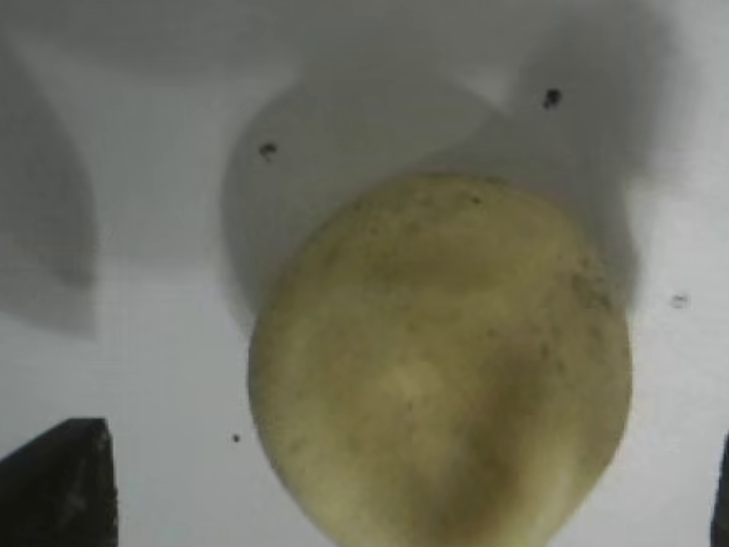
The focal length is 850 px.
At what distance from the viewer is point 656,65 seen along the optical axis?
128 millimetres

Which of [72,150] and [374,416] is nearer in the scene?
[374,416]

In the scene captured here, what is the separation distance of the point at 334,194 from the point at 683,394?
2.76 inches

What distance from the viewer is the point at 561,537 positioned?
0.526 ft

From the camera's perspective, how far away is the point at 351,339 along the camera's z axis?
112 mm

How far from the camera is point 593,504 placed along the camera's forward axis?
15.7 centimetres

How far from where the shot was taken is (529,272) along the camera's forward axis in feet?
0.364

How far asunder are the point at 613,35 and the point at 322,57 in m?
0.044

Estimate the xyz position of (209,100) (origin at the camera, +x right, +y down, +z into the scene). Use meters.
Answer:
(-0.024, -0.027, 0.135)

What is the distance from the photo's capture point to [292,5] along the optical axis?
12.9 cm

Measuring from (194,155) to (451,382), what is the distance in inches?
2.26

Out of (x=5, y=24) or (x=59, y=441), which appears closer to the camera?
(x=59, y=441)

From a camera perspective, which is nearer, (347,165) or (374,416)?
(374,416)

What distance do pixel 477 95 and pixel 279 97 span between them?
0.101ft

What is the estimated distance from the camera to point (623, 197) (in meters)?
0.136

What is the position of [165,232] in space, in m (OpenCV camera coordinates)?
(-0.033, -0.007, 0.143)

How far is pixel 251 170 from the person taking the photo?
0.139 meters

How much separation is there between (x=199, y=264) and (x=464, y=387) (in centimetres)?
5.5

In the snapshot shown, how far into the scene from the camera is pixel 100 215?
0.143m

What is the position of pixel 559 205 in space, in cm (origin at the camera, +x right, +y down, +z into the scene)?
(3.2, -1.1, 13.7)

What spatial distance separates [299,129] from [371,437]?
50 mm
